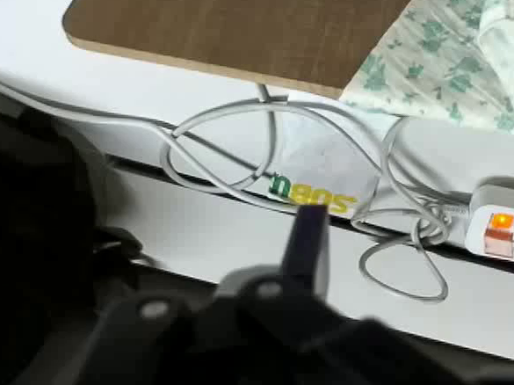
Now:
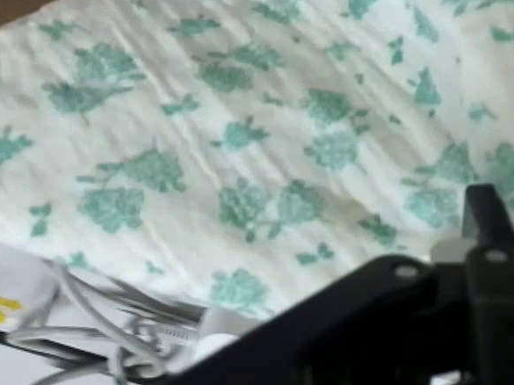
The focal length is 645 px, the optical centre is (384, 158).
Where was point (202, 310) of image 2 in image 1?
[468, 195]
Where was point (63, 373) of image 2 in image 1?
[379, 244]
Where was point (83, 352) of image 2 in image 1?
[391, 230]
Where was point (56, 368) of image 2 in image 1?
[374, 242]
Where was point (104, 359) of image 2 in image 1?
[405, 234]
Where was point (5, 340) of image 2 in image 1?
[349, 223]
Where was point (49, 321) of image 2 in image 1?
[374, 207]
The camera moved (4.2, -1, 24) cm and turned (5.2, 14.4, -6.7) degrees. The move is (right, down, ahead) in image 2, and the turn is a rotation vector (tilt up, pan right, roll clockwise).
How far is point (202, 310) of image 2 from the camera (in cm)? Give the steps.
Same point in image 1: (468, 195)
Lens distortion: small
With the camera's turn undone = (468, 195) rotated by (-5.2, -14.4, 6.7) degrees = (297, 254)
Parallax in x = 297 - 202 = 95 px
Pixels from centre = 297 - 384 = -87 px
Depth = (focal length * move right - pixels from centre * move ahead) / parallax = (645 * 4.2 - (-87) * 24) / 95 = (2709 - (-2088)) / 95 = 4797 / 95 = 50.5 cm
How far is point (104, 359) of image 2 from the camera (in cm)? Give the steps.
Same point in image 1: (405, 234)
Lens distortion: small
With the camera's turn undone = (405, 234) rotated by (-5.2, -14.4, 6.7) degrees = (227, 289)
Parallax in x = 227 - 104 = 123 px
Pixels from centre = 227 - 384 = -157 px
Depth = (focal length * move right - pixels from centre * move ahead) / parallax = (645 * 4.2 - (-157) * 24) / 123 = (2709 - (-3768)) / 123 = 6477 / 123 = 52.7 cm
